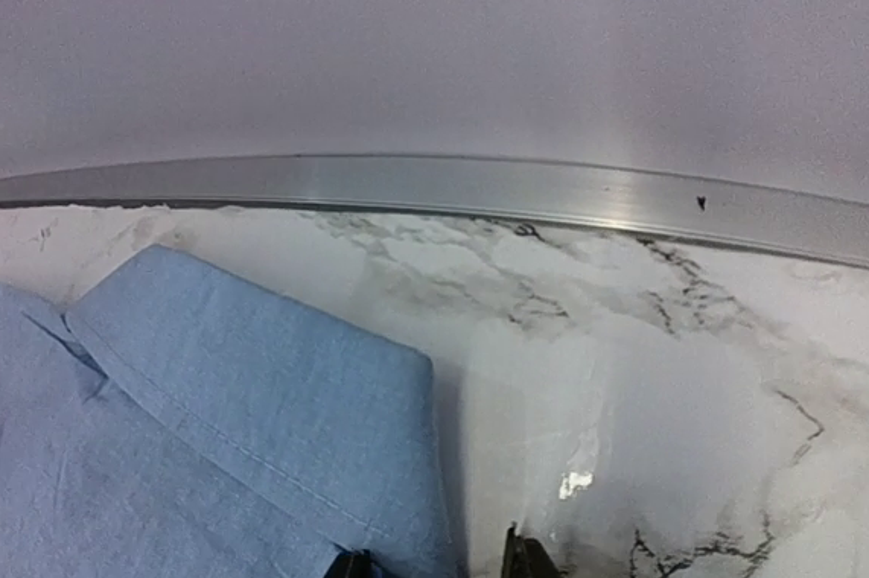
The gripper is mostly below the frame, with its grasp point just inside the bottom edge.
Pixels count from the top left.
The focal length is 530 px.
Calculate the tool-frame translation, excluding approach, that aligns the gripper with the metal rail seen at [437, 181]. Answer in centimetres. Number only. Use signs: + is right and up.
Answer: +0.3, +5.4
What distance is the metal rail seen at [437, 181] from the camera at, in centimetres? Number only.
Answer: 15.6
